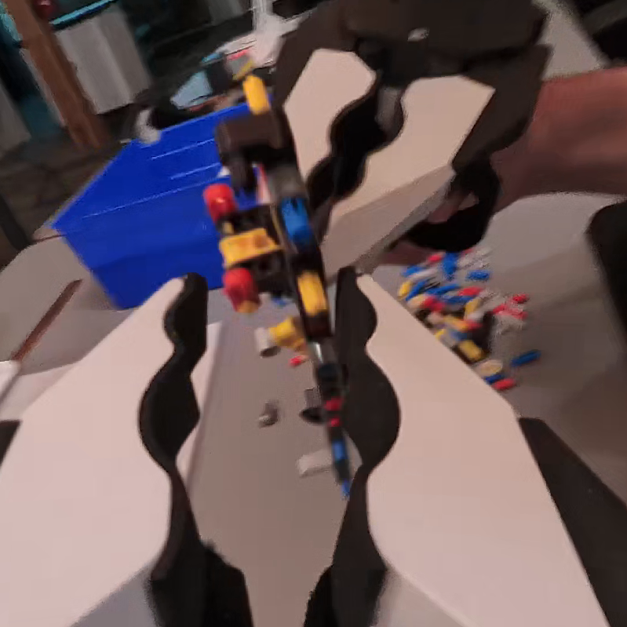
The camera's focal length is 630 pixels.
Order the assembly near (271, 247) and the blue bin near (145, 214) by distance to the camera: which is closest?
It looks like the assembly is nearer.
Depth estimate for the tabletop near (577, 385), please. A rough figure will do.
0.35 meters.
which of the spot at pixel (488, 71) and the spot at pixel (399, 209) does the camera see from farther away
My answer is the spot at pixel (488, 71).
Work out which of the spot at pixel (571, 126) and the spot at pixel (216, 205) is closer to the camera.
It looks like the spot at pixel (216, 205) is nearer.
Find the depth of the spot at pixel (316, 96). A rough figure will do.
0.22 meters from the camera.
